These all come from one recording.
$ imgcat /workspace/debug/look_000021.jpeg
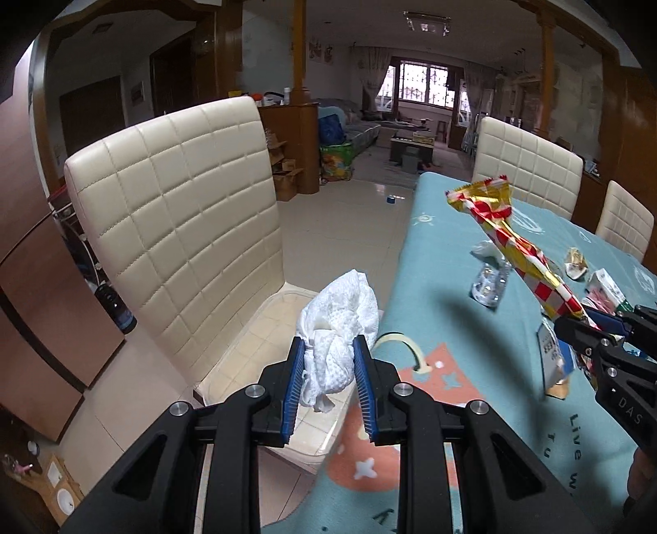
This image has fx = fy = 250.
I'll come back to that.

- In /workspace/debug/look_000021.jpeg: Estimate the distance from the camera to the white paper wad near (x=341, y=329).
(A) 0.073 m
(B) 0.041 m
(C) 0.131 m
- C
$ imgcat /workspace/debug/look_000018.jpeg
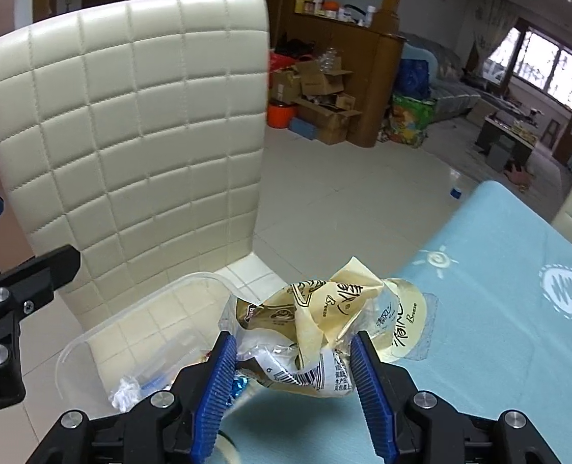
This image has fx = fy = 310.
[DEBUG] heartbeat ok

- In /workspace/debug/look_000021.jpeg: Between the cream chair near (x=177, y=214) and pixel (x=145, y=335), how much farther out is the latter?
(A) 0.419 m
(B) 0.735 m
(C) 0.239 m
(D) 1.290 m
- B
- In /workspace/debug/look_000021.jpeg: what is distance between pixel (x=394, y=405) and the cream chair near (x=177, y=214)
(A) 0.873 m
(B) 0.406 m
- B
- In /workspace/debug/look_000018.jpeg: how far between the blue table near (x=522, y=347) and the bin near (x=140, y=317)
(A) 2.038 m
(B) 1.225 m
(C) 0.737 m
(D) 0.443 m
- D
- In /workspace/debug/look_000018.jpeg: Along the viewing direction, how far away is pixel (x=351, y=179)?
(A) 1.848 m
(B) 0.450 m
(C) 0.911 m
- A
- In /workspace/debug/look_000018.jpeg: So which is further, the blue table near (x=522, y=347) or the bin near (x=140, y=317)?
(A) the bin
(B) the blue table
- A
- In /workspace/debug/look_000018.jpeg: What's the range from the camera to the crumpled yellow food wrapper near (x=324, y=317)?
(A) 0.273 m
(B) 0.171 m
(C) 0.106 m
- C
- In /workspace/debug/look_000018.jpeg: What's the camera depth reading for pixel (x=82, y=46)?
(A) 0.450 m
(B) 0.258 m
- B
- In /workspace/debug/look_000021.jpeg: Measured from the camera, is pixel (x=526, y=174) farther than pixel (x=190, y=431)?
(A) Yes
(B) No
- A
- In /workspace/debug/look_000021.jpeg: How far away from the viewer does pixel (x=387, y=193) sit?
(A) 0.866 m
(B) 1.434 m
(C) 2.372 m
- C
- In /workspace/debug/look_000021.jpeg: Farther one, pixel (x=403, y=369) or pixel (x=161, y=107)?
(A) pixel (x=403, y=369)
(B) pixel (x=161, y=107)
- B
